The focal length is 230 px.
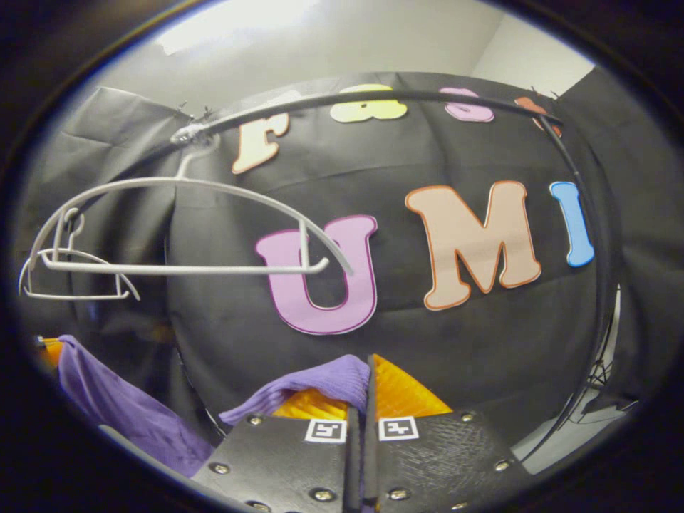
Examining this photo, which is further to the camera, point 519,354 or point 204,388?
point 204,388

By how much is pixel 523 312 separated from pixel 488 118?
27.73 inches

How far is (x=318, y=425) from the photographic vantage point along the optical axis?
0.200 feet

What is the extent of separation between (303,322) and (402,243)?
29.8cm

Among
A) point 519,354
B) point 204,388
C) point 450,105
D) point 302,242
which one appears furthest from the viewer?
point 450,105

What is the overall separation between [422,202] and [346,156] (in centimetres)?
24.2

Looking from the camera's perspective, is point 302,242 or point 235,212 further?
point 235,212

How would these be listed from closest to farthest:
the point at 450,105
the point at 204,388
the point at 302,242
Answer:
the point at 302,242
the point at 204,388
the point at 450,105

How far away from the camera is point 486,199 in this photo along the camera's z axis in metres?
0.448

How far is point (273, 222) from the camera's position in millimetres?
544

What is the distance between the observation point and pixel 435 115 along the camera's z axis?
1.758ft

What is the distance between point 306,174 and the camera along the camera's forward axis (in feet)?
1.784

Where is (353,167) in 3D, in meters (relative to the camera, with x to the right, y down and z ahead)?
(0.025, -0.247, 0.520)

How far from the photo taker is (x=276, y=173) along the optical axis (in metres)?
0.564

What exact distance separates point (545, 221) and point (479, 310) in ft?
1.113

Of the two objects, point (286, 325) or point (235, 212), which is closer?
point (286, 325)

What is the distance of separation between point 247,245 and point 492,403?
2.678 ft

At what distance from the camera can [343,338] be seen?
47.3 cm

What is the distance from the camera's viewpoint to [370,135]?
54.0 cm

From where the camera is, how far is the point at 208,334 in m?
0.516

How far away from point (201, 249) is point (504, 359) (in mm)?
867

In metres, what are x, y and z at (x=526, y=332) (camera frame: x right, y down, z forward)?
(0.453, 0.212, 0.395)

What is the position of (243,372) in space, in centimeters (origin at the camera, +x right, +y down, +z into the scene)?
(-27.4, 34.8, 49.9)
